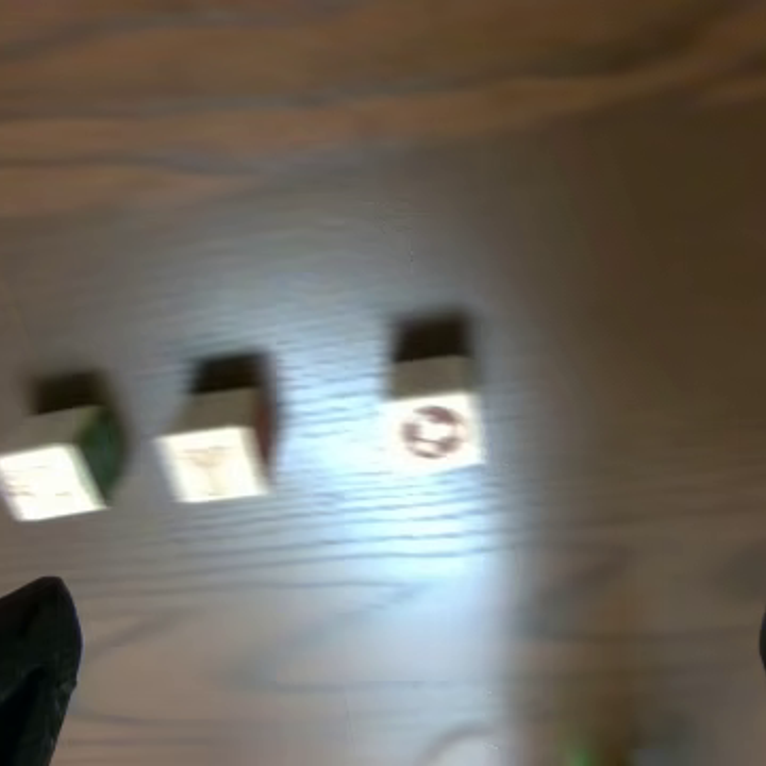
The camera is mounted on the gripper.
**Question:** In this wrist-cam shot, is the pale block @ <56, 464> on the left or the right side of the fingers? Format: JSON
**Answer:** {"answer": "left"}

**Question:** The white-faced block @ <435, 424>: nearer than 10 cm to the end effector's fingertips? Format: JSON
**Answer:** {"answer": false}

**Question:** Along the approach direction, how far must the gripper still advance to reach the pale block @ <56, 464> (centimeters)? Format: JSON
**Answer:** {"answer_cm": 13.4}

